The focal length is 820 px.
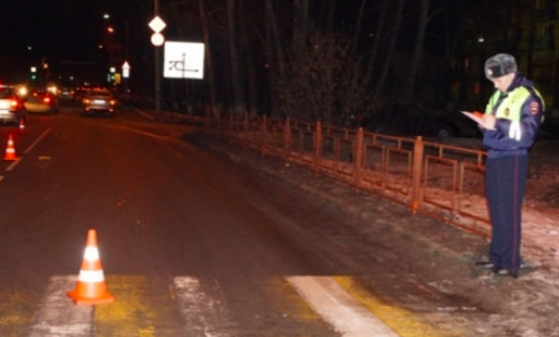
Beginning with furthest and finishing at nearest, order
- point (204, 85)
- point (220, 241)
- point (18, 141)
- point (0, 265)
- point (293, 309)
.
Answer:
1. point (204, 85)
2. point (18, 141)
3. point (220, 241)
4. point (0, 265)
5. point (293, 309)

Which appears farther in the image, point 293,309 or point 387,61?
point 387,61

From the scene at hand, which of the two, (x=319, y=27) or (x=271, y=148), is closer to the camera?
(x=271, y=148)

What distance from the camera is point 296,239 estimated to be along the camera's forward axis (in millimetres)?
10676

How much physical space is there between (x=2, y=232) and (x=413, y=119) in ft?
72.0

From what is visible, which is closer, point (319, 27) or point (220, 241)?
point (220, 241)

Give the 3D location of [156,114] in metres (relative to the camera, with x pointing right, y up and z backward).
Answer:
(-6.66, 2.93, -44.54)

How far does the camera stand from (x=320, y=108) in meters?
21.9

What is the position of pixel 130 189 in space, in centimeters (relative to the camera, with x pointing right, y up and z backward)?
(-272, -38, -1504)

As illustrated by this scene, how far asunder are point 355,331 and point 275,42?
22.5 meters

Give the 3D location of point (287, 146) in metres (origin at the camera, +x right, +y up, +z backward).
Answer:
(0.19, 0.52, -19.17)

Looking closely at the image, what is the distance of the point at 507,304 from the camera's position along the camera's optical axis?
7.61 m

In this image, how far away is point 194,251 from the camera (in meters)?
9.64

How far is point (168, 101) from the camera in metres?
66.0

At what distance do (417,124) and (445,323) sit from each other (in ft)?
77.9

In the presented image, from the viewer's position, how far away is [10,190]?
14242mm

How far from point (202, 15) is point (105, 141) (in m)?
10.2

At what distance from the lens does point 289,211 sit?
13.1 m

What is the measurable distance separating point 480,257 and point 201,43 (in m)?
29.5

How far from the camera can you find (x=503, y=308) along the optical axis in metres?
7.49

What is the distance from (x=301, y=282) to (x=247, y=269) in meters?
0.78

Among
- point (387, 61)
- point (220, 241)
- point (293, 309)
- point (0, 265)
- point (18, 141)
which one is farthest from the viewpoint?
point (387, 61)

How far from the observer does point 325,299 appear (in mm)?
7631
